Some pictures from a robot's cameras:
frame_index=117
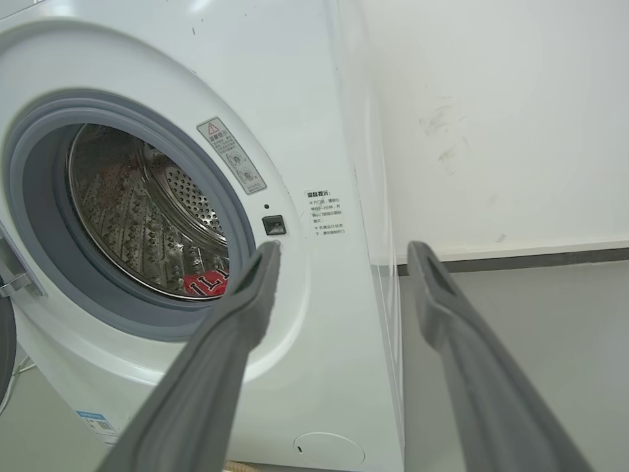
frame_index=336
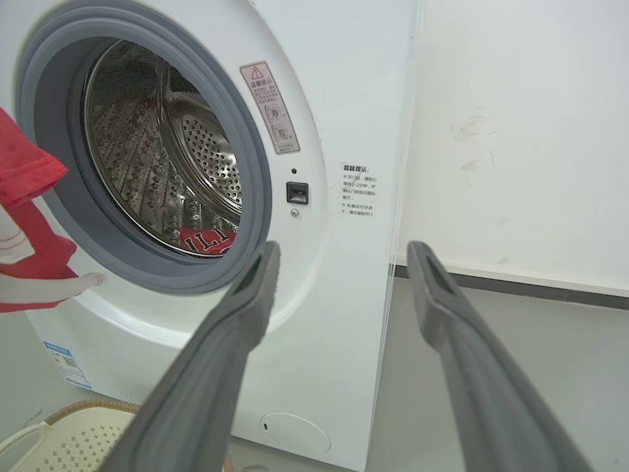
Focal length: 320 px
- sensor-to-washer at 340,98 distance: 0.256m
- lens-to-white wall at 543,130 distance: 0.710m
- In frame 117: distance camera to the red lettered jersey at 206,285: 0.625m
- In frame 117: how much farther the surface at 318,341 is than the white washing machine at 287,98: 0.126m
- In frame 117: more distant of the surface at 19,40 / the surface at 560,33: The surface at 560,33
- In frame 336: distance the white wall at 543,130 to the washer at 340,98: 0.702m
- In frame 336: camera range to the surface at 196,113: 0.748m
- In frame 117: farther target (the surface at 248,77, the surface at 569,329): The surface at 569,329
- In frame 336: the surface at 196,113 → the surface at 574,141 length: 0.877m
